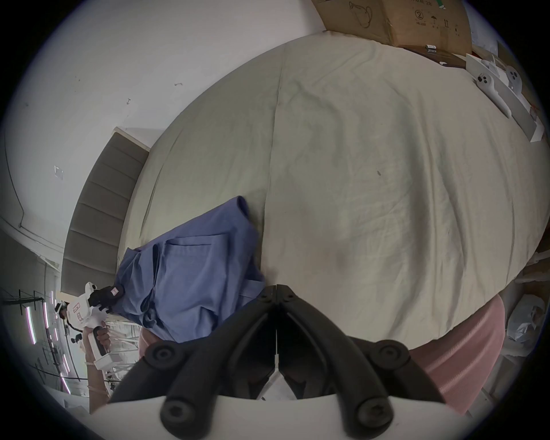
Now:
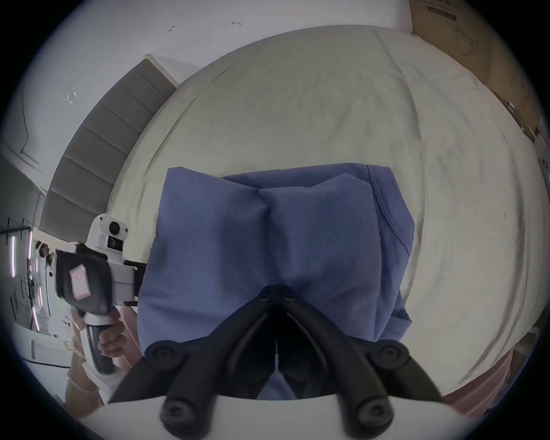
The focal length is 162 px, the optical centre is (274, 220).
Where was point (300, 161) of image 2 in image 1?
[209, 204]
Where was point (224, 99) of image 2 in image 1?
[178, 167]
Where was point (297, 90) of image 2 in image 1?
[212, 152]
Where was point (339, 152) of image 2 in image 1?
[225, 193]
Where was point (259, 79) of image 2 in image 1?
[195, 145]
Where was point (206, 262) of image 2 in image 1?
[175, 268]
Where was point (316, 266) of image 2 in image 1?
[211, 255]
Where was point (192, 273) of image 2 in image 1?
[171, 277]
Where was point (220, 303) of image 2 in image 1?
[183, 287]
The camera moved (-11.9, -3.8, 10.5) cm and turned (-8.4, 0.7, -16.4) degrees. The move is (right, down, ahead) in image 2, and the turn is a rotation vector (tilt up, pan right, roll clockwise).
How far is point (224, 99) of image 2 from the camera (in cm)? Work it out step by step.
Match in image 1: (178, 167)
Lens distortion: too large to triangulate
Depth by eye ≈ 25.5 cm
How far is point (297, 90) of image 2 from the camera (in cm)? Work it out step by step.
Match in image 1: (212, 152)
Lens distortion: too large to triangulate
Depth by eye ≈ 18.4 cm
